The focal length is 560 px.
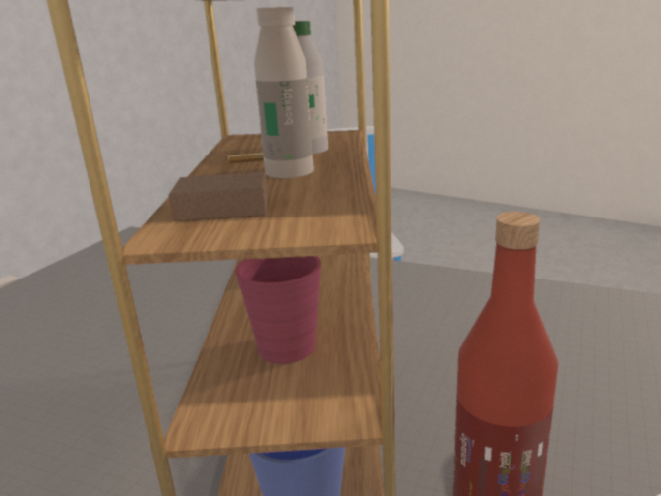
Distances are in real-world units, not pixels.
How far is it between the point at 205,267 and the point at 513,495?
2.518 feet

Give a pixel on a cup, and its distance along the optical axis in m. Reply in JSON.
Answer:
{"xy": [281, 305], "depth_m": 0.462}

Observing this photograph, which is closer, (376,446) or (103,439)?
(376,446)

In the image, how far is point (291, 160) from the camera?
1.580ft

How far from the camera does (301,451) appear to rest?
1.782 ft

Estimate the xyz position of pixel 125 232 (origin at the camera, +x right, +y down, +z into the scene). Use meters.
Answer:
(-0.451, -0.034, 1.280)

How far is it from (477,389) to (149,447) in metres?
0.401

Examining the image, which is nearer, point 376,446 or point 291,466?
point 291,466

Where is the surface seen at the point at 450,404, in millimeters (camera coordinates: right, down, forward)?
(145, 188, 664)

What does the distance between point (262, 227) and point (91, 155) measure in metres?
0.109

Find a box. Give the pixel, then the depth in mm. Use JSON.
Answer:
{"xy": [218, 197], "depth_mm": 392}

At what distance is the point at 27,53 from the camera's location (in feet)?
8.115

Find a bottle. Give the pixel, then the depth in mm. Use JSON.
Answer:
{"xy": [506, 376], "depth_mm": 396}

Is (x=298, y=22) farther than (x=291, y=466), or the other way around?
(x=298, y=22)

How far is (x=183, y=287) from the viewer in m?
1.005

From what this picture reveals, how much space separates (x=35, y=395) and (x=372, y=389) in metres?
0.506

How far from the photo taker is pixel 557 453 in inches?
22.80

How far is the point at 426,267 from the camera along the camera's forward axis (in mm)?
1023

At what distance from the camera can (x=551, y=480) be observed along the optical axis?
546 millimetres

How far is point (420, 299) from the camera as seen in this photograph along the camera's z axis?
0.910 meters
